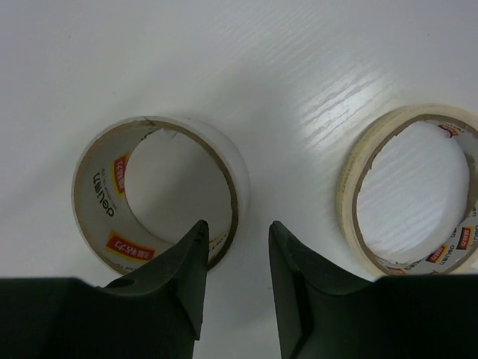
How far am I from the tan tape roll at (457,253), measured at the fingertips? 12.4 centimetres
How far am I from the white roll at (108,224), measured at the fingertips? 7.6 centimetres
